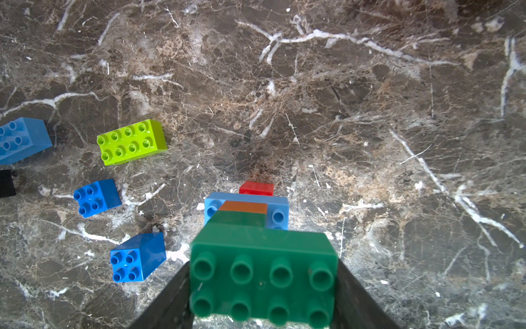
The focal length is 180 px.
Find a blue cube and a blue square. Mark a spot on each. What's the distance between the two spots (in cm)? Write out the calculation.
Blue cube: at (139, 255), depth ≈ 18.3 cm
Blue square: at (97, 198), depth ≈ 20.4 cm
Offset in the image plane ≈ 7.9 cm
Depth offset = 20.4 − 18.3 = 2.1 cm
Total distance = √(offset in the image plane² + depth offset²) = √(7.9² + 2.1²) = 8.2 cm
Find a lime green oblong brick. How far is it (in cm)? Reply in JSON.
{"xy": [137, 141], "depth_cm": 19.7}
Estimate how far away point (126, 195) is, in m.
0.222
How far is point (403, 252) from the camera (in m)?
0.200
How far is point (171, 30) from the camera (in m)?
0.207
